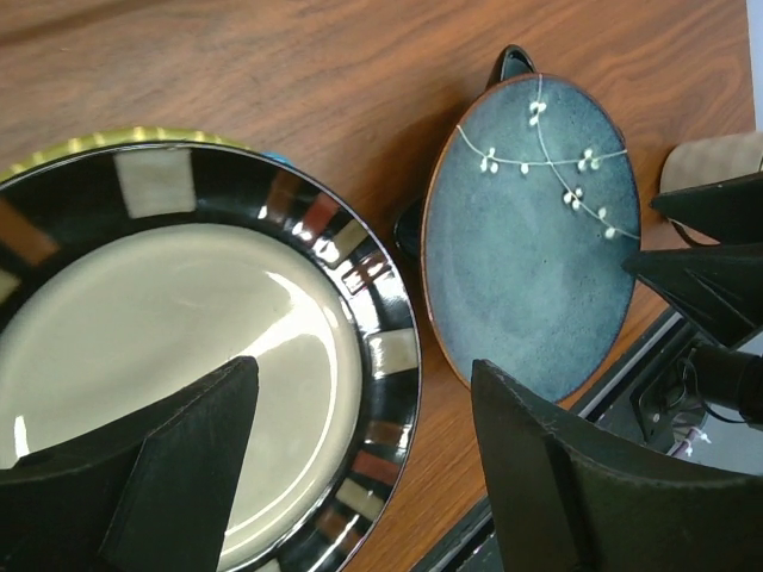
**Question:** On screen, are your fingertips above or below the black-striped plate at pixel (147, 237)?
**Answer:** Below

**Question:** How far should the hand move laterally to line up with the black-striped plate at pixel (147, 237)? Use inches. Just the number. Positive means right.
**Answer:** -3.5

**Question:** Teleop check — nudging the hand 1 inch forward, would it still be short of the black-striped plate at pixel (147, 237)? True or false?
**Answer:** True

